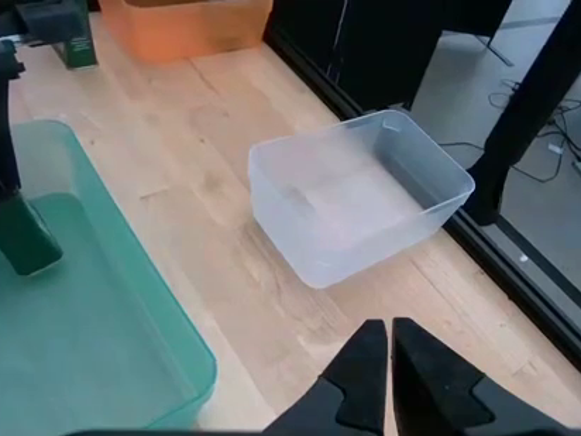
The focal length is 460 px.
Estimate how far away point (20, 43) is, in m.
0.267
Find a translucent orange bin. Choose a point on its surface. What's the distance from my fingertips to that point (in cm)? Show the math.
Where the fingertips would meet: at (387, 333), depth ≈ 10.9 cm
Translucent orange bin: at (168, 30), depth ≈ 50.6 cm
Forward = object depth − fingertip depth = 50.6 − 10.9 = 39.7 cm
Right of the fingertips ≈ -20.5 cm
Down from the fingertips ≈ -27.0 cm
Distance = √(forward² + right² + down²) = √(39.7² + (-20.5)² + (-27.0)²) = 52.2 cm
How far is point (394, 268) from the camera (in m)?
0.428
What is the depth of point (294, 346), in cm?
35.7
